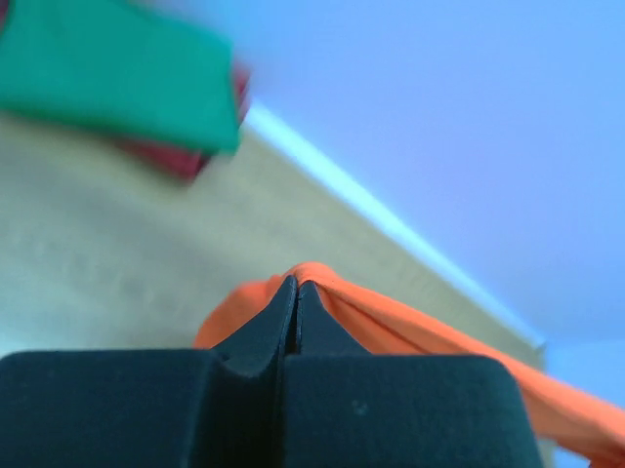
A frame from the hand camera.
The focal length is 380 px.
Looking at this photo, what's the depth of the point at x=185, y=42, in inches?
In camera coordinates, the point at x=185, y=42 has a depth of 19.3 in.
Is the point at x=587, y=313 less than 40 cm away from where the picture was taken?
No.
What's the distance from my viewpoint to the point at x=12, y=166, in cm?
The depth of the point at x=12, y=166 is 37.8 cm.
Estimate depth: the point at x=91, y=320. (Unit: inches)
The point at x=91, y=320 appears at a camera distance of 14.6 in.
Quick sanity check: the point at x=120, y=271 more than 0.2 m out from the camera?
Yes.
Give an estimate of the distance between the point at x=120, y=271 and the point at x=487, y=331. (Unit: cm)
The 3D distance between the point at x=120, y=271 and the point at x=487, y=331 comes to 71.0 cm.
